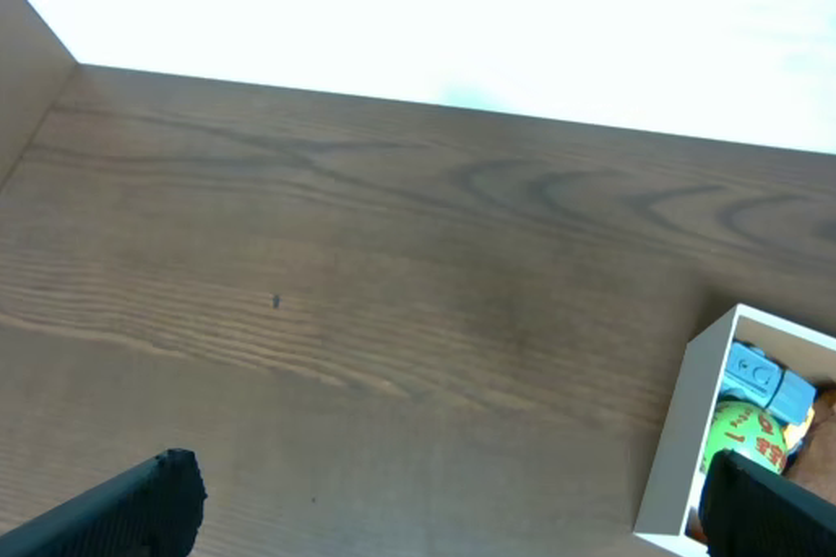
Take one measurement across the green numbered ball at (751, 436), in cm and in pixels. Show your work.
Actual span ≈ 5.6 cm
Opposite edges: (708, 436), (783, 436)
Span in pixels = 783 − 708 = 75 px
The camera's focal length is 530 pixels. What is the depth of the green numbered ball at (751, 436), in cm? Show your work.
Distance = focal length × actual span ÷ span in pixels = 530 × 5.6 ÷ 75 = 39.6 cm
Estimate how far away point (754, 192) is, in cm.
57.6
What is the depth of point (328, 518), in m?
0.454
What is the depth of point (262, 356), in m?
0.515
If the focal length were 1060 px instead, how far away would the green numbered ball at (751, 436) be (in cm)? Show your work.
Distance = focal length × actual span ÷ span in pixels = 1060 × 5.6 ÷ 75 = 79.1 cm
